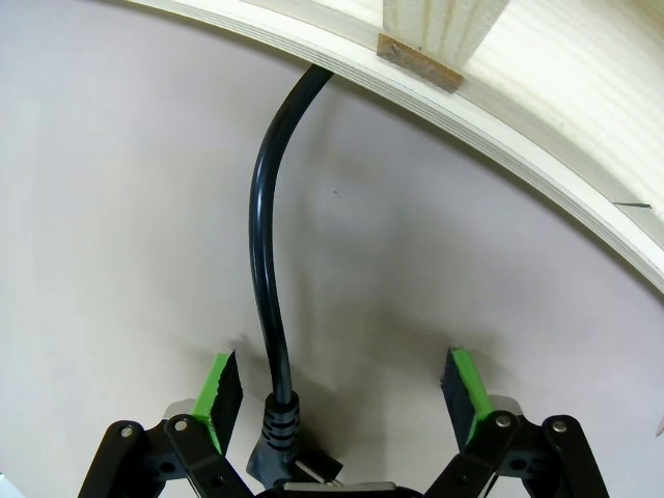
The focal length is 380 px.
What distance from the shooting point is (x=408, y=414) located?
0.501 ft

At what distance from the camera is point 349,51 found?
82mm

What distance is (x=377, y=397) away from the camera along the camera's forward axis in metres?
0.15

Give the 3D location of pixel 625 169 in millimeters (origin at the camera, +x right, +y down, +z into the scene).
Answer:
(66, -20, 65)

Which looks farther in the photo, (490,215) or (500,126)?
(490,215)

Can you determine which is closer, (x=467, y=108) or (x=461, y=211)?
(x=467, y=108)

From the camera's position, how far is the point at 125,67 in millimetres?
143

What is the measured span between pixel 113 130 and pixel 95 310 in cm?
8.9

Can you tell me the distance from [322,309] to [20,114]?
20.7 cm

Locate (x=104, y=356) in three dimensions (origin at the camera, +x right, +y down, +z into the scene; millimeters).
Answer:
(-119, 52, 168)

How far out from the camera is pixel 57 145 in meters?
0.15

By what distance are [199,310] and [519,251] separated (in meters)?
0.14

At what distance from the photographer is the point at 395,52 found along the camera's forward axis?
0.242 ft

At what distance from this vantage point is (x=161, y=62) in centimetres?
14.0

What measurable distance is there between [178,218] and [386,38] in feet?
0.38

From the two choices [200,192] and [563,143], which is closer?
[563,143]

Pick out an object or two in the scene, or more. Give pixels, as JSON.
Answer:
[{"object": "cable", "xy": [260, 239]}]

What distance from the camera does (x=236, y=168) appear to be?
0.14 m
